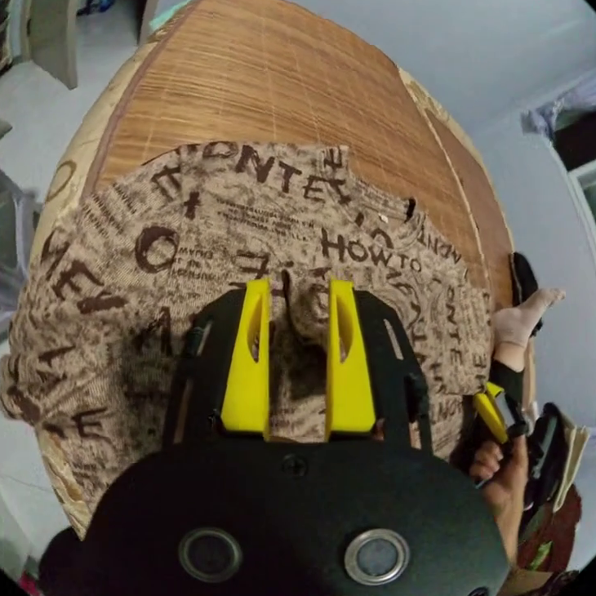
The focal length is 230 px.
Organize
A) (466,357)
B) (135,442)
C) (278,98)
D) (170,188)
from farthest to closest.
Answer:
1. (466,357)
2. (278,98)
3. (170,188)
4. (135,442)

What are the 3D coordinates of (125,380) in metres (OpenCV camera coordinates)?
(-0.120, 0.059, 0.128)

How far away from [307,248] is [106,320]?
19.5 centimetres

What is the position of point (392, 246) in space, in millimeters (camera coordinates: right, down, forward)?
(140, -76, 319)

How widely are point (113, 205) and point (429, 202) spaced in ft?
1.773

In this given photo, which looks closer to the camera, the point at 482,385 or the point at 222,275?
the point at 222,275

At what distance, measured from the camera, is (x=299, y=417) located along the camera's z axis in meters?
0.201

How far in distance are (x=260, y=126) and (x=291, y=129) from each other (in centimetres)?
5.0

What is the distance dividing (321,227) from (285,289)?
9.4 cm

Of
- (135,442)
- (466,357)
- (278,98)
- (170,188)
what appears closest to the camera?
(135,442)

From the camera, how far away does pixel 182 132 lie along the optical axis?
0.627 ft

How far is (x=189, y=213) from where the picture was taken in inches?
6.97

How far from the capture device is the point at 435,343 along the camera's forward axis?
323mm

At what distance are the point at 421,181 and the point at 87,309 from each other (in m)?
0.599

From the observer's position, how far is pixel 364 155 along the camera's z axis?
1.132 feet

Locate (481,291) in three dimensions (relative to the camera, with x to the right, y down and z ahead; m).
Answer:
(0.439, -0.011, 0.449)

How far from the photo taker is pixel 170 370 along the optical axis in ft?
0.486

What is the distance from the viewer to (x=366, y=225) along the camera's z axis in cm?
29.5

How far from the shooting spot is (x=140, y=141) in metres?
0.167

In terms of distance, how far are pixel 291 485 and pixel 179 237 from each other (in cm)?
18.6

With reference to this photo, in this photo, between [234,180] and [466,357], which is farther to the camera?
[466,357]

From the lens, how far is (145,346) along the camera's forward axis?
0.466 feet
